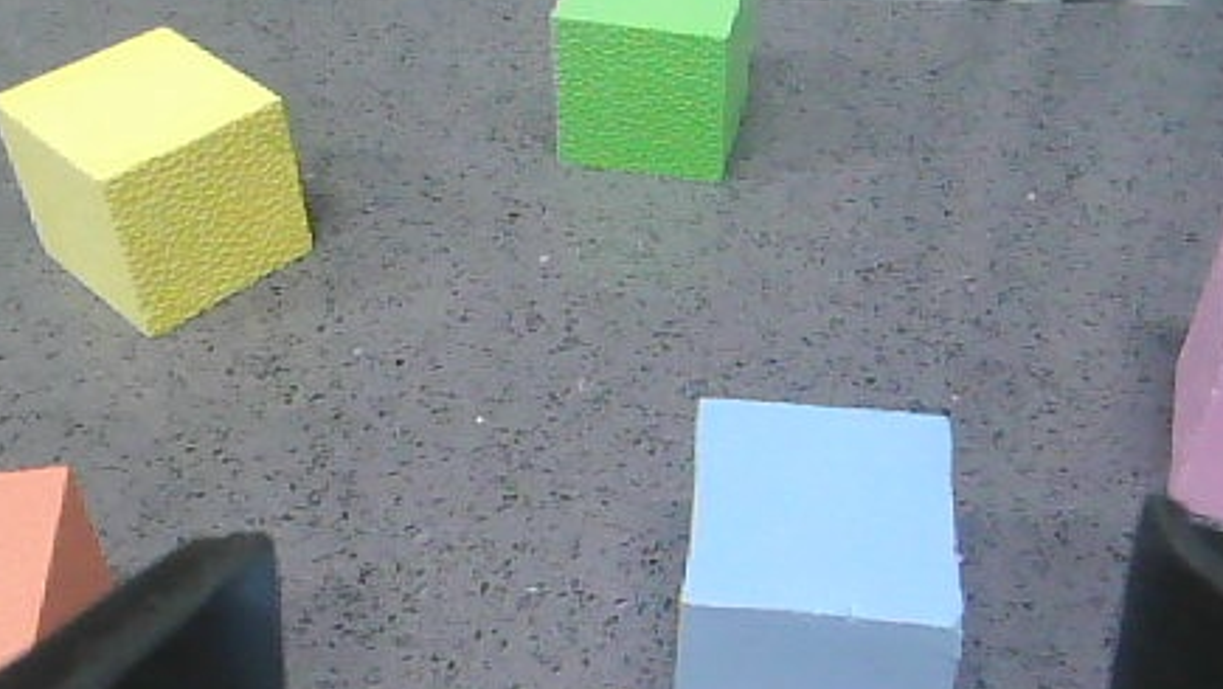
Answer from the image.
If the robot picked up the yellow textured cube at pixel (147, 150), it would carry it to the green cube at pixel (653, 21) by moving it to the right in the frame.
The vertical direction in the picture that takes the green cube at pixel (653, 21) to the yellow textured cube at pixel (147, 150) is down.
